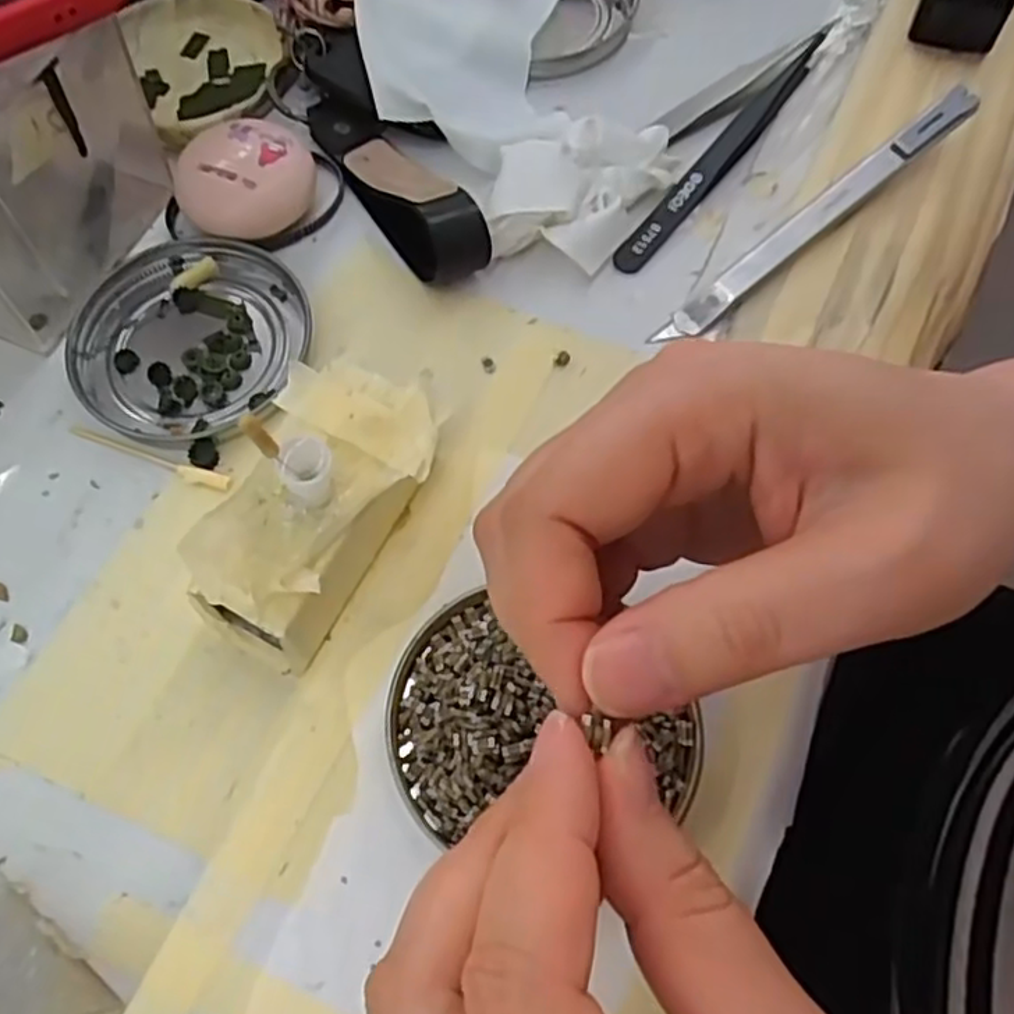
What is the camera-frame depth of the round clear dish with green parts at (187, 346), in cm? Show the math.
Edge pixels: (65, 343), (312, 343)
Physical size across the view ≈ 8.3 cm
Size in pixels = 312 - 65 = 247 px
Focal length ≈ 850 px
Depth = focal length × physical size / size in pixels = 850 × 8.3 / 247 = 28.6 cm
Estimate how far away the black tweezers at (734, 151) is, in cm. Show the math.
Edge pixels: (830, 26), (619, 272)
Physical size across the view ≈ 11.7 cm
Size in pixels = √((830 - 619)² + (272 - 26)²) = 324 px
Depth = focal length × physical size / size in pixels = 850 × 11.7 / 324 = 30.7 cm
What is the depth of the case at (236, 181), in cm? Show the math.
Edge pixels: (172, 179), (316, 179)
Physical size across the view ≈ 5.1 cm
Size in pixels = 316 - 172 = 144 px
Depth = focal length × physical size / size in pixels = 850 × 5.1 / 144 = 30.1 cm
